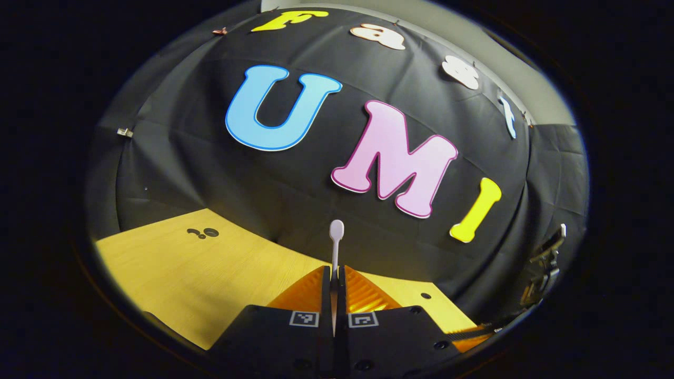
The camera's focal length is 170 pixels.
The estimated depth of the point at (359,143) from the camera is 0.429 metres.
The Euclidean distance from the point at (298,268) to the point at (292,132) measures 0.458 metres.
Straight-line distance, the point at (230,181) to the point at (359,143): 0.419 metres.
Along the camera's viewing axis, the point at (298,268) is 0.475 metres out.
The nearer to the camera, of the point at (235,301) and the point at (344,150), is the point at (235,301).
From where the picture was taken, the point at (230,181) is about 0.468 metres away.
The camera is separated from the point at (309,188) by 0.471 metres.
